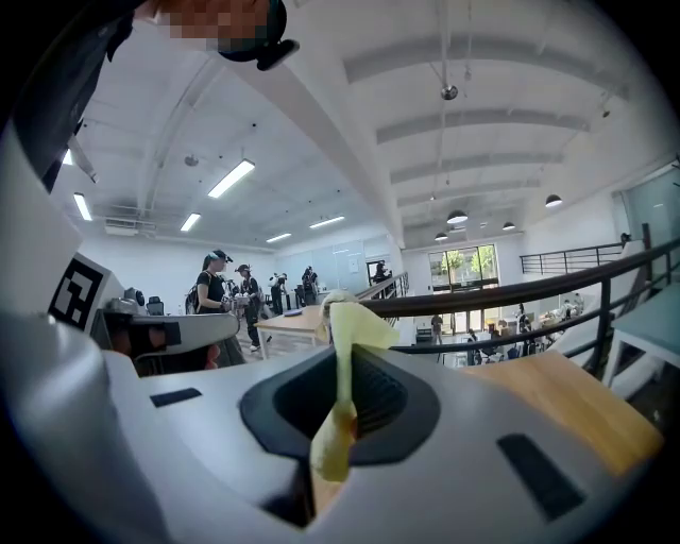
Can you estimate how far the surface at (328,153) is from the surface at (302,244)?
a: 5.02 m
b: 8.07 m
a: 5.02 m
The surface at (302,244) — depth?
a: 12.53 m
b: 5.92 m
b: 5.92 m
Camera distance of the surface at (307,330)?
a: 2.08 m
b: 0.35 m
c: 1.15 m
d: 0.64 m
c: 1.15 m
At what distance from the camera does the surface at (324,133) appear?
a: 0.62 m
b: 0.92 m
b: 0.92 m
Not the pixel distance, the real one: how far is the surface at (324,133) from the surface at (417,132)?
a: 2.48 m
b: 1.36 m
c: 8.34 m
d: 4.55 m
a: 2.48 m
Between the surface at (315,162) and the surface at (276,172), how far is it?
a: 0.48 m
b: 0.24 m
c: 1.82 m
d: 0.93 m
d: 0.93 m
